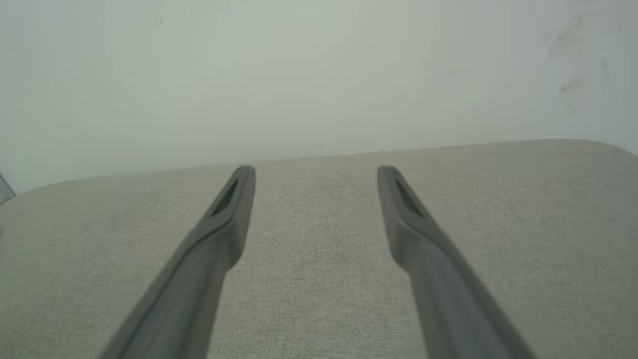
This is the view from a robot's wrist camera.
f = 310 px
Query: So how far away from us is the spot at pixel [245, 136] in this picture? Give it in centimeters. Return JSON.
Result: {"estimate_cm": 68.8}
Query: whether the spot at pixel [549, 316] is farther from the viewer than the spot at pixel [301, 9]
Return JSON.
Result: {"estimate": false}
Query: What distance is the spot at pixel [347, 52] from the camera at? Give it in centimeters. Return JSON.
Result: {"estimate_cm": 56.3}
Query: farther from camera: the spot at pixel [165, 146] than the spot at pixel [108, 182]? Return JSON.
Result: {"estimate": true}
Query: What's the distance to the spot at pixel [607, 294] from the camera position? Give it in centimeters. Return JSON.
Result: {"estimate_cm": 24.3}
